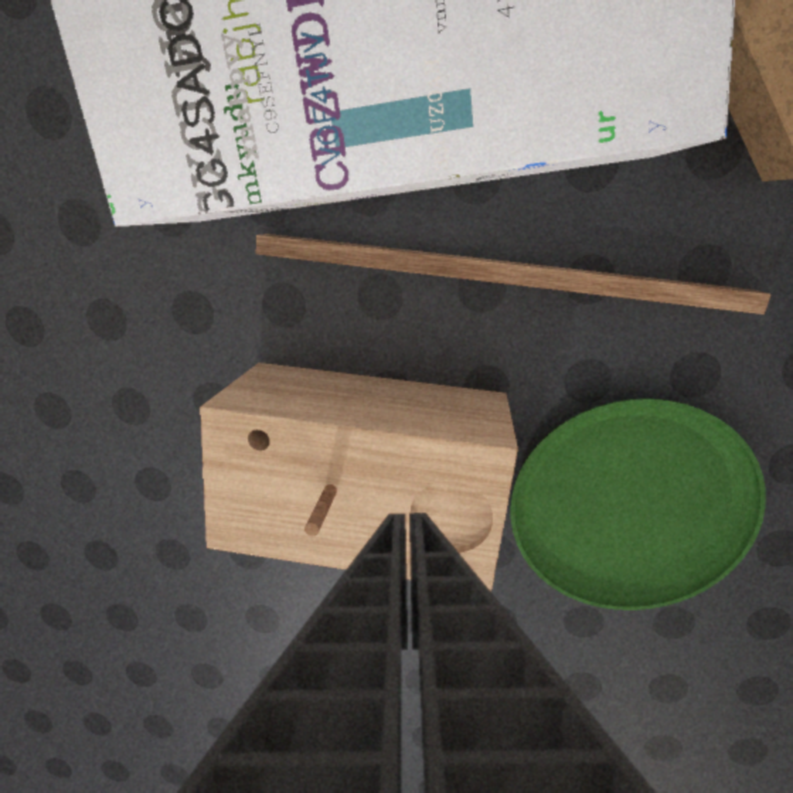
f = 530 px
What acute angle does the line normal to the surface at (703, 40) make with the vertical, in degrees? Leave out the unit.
0
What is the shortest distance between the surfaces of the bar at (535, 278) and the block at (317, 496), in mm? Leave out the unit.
62
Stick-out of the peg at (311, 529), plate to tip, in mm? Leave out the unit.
33
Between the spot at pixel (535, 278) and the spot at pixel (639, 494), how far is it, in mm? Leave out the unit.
144
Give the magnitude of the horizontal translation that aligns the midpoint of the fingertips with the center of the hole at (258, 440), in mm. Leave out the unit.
81
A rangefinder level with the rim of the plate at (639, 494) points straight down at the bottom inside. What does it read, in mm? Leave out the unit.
10
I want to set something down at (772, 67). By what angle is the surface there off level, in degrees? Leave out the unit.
0
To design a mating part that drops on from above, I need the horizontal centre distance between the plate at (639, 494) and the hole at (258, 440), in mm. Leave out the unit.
203
